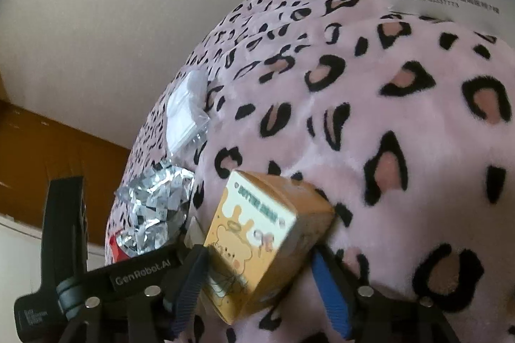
How wide is the box at (267, 222) from the gripper's point of view (inches)? Answer: approximately 2.1 in
How far off is the box at (267, 222) from whoever took this picture (inches)? Answer: approximately 3.6 in
